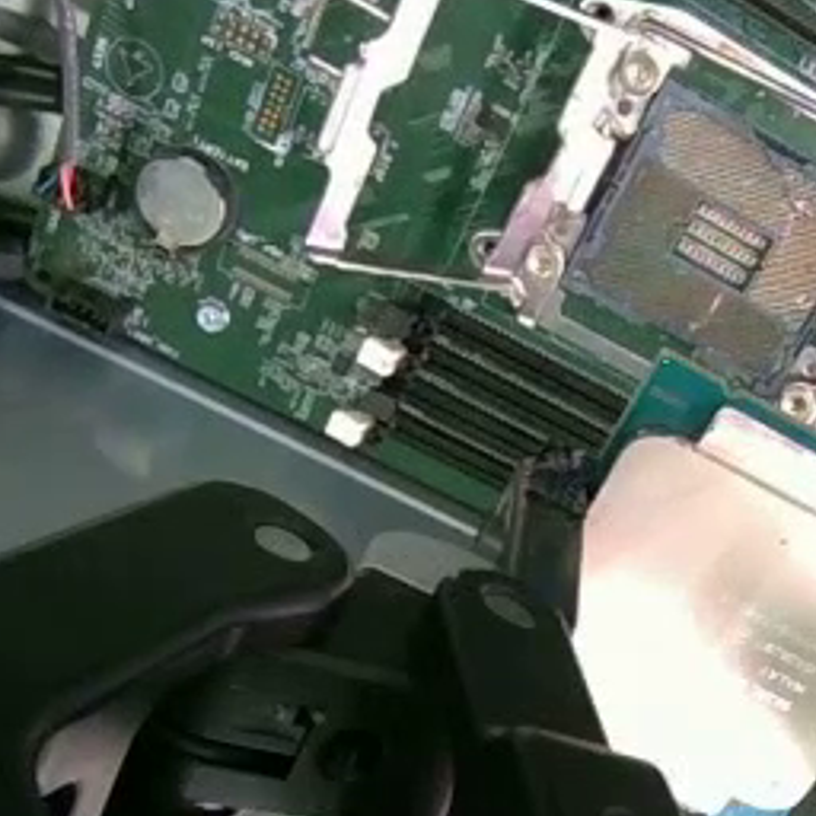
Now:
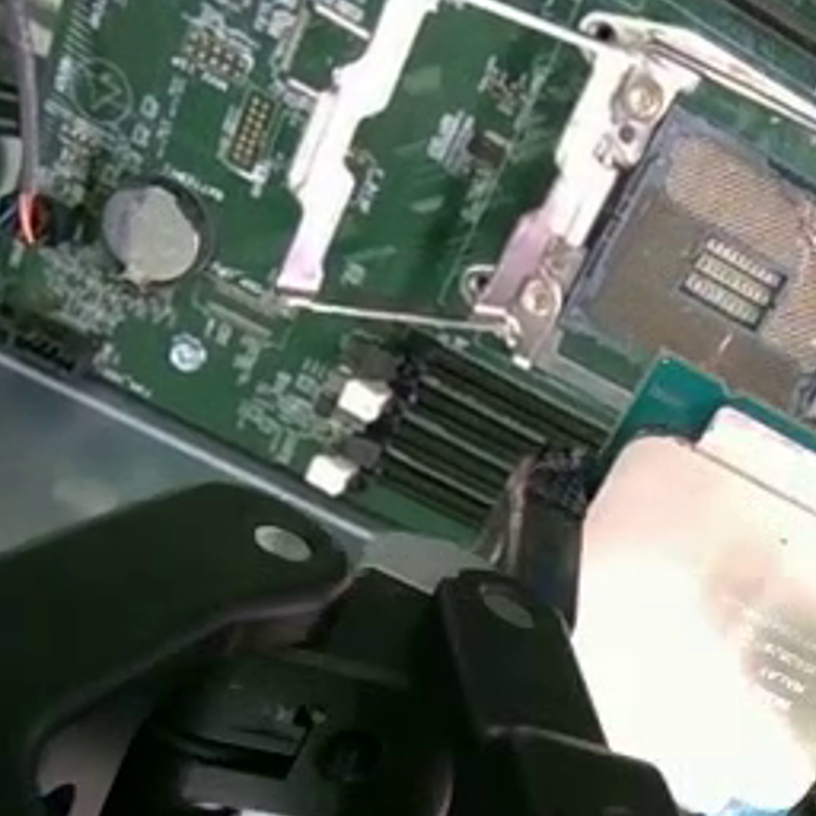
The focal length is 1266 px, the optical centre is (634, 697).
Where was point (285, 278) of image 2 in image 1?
[312, 238]
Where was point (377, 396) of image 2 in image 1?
[392, 353]
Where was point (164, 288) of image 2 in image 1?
[191, 253]
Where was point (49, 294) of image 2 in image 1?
[83, 260]
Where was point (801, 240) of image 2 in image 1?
[786, 206]
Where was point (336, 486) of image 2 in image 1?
[352, 438]
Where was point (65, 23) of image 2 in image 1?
[101, 5]
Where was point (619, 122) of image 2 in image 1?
[617, 96]
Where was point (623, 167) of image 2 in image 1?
[620, 138]
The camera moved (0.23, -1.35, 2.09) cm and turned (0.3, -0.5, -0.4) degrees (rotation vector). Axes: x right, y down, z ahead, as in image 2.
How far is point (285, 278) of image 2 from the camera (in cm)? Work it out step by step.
Same point in image 1: (312, 238)
Lens distortion: small
With the camera's turn undone = (312, 238) rotated by (-0.3, 0.5, 0.4) degrees = (328, 244)
Disparity in x = 328 - 285 = 43 px
Pixels from centre = 328 - 634 = -306 px
Depth = (focal length * move right - pixels from centre * move ahead) / disparity = (1266 * 0.23 - (-306) * 2.09) / 43 = (291.18 - (-639.54)) / 43 = 930.72 / 43 = 21.6 cm
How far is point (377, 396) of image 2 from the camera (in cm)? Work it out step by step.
Same point in image 1: (392, 353)
Lens distortion: small
With the camera's turn undone = (392, 353) rotated by (-0.3, 0.5, 0.4) degrees = (406, 359)
Disparity in y = 359 - 396 = -37 px
Pixels from centre = 359 - 697 = -338 px
Depth = (focal length * move down - pixels from centre * move ahead) / disparity = (1266 * (-1.35) - (-338) * 2.09) / (-37) = (-1709.1 - (-706.42)) / (-37) = -1002.68 / (-37) = 27.1 cm
